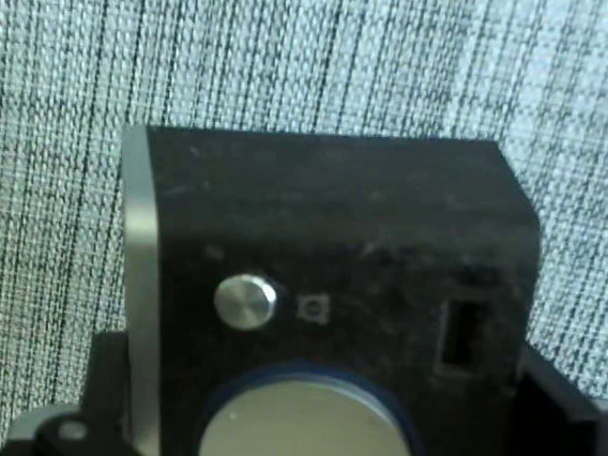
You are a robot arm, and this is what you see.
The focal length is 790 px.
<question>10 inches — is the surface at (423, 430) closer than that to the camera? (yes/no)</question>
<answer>Yes.</answer>
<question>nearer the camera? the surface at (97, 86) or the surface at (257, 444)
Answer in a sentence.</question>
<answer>It's the surface at (257, 444).</answer>
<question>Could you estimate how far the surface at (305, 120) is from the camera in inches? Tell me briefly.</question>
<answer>About 9.6 inches from the camera.</answer>
